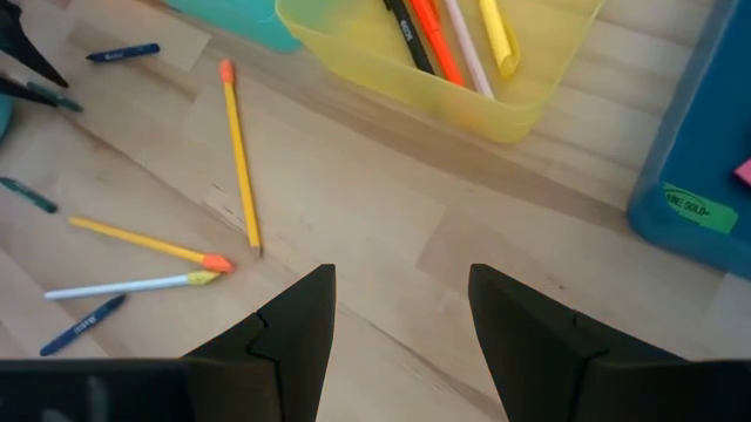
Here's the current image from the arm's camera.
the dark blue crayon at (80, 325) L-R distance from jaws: Left 0.250 m
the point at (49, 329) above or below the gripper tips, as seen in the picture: Below
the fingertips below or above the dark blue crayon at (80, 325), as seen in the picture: Above
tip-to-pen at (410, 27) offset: Right 0.017 m; up 0.085 m; forward 0.218 m
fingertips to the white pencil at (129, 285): Left 0.207 m; down 0.107 m; forward 0.169 m
